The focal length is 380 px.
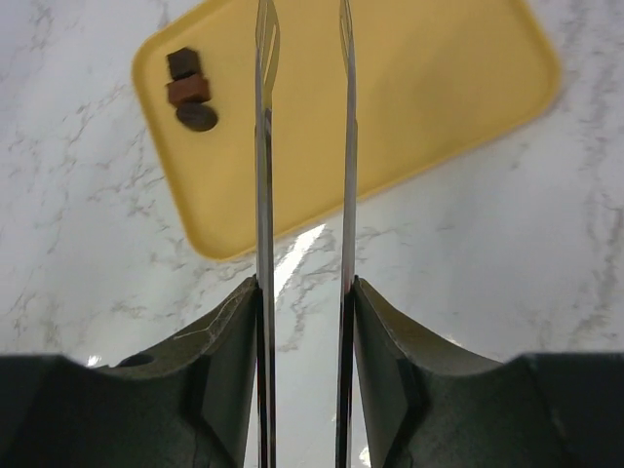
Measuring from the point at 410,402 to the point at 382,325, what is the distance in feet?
0.109

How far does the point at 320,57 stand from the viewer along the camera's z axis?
0.312m

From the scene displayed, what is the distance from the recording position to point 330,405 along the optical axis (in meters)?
0.296

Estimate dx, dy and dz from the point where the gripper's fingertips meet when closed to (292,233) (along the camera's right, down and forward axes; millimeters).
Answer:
(-13, -22, 163)

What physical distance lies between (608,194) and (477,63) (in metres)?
0.128

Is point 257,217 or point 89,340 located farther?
point 89,340

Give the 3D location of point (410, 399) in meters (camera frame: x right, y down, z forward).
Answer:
(0.017, 0.028, 0.063)

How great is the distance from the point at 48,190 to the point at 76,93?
0.103 meters

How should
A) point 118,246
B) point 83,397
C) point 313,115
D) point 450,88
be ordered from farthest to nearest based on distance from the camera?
point 118,246, point 313,115, point 450,88, point 83,397

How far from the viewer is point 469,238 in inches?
10.85

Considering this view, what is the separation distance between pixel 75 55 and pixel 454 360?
1.518 ft

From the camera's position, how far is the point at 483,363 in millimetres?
68

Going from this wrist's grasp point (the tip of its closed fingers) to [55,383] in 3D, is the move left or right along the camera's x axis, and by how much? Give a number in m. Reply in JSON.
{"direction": "left", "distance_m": 0.022}

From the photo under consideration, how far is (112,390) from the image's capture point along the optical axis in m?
0.043

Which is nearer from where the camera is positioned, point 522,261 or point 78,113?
point 522,261

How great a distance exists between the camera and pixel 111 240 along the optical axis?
0.361 meters

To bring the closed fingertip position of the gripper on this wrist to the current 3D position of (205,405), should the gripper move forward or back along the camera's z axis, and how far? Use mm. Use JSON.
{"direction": "back", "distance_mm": 79}

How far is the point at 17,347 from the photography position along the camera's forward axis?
385 mm

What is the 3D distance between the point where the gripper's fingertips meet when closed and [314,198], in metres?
0.165

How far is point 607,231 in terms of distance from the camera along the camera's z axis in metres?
0.253

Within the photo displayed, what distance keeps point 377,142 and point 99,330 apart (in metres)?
0.306

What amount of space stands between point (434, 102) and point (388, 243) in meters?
0.111

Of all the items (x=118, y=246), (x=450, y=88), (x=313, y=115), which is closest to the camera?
(x=450, y=88)

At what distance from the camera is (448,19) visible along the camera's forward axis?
286 millimetres

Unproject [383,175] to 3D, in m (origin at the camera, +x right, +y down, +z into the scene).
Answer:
(0.056, -0.045, 0.293)

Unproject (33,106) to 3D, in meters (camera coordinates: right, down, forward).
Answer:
(-0.292, -0.135, 0.398)

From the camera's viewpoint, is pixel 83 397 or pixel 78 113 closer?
pixel 83 397
